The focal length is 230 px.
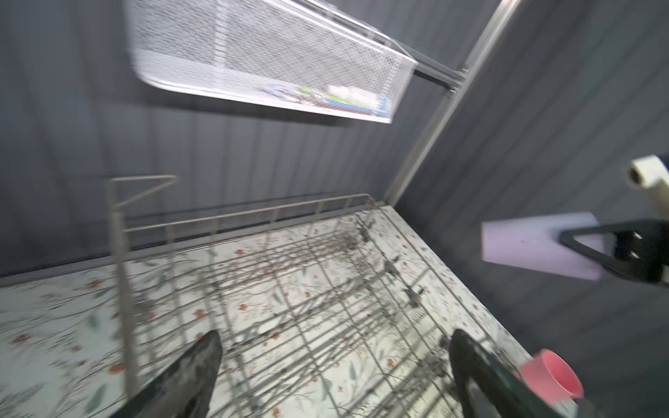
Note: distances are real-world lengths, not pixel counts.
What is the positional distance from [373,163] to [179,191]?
21.38 inches

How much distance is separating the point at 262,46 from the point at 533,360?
2.555 feet

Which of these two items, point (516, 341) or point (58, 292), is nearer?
point (58, 292)

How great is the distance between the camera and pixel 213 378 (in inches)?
3.48

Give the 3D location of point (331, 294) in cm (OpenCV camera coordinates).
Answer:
(-0.9, 18.8, 55.3)

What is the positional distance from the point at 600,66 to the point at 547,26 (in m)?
0.148

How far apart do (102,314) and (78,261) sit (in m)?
0.136

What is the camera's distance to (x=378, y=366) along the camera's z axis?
18.50 inches

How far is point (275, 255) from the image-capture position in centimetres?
57.1

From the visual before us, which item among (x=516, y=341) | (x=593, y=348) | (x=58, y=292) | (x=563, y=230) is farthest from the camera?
(x=516, y=341)

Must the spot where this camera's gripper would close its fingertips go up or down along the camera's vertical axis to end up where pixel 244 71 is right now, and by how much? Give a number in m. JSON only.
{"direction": "up", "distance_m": 0.198}

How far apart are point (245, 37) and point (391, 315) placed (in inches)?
22.20

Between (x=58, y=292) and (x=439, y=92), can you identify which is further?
(x=439, y=92)

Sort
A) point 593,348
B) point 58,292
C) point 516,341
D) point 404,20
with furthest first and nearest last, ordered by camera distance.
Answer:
point 516,341 > point 593,348 > point 404,20 > point 58,292

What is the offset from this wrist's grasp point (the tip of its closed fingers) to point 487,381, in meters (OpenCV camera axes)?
(0.047, -0.002, -0.023)

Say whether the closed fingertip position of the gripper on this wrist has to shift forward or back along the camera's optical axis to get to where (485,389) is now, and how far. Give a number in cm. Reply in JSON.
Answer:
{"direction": "back", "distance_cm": 2.2}

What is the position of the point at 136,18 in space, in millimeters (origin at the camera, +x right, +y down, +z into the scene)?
(-171, -153, 201)

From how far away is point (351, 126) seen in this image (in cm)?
60.2

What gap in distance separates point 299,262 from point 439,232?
0.537 m

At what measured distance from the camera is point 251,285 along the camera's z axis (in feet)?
1.623

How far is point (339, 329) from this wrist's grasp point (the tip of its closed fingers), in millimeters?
445

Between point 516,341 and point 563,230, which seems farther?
point 516,341

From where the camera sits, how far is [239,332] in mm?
424

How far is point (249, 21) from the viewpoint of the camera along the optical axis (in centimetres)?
24.2

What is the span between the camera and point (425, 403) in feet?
1.489

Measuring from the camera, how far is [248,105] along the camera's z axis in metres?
0.424

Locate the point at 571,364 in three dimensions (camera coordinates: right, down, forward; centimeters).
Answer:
(62.2, 38.3, 61.5)
